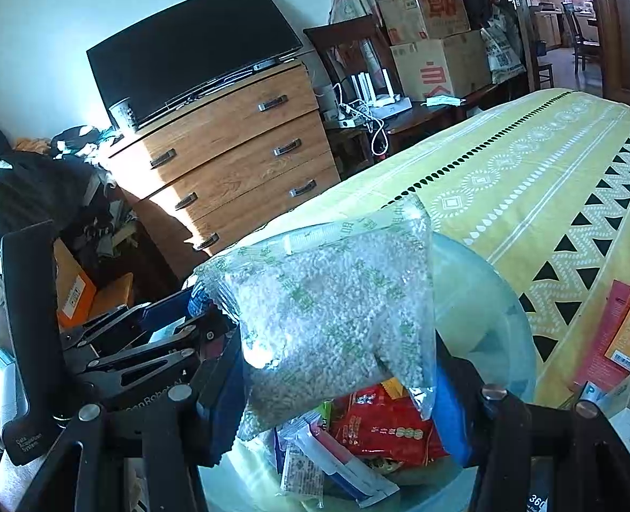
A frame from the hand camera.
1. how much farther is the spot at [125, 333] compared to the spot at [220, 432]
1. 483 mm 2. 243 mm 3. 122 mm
3. 122 mm
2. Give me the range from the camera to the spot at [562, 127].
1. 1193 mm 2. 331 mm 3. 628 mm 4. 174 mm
3. 628 mm
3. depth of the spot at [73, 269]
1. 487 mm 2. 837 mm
2. 837 mm
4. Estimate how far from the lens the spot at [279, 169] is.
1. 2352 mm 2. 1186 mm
2. 1186 mm
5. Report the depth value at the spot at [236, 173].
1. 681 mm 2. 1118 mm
2. 1118 mm
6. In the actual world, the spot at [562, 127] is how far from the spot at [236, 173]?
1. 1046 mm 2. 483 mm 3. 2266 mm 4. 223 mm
1. 1046 mm
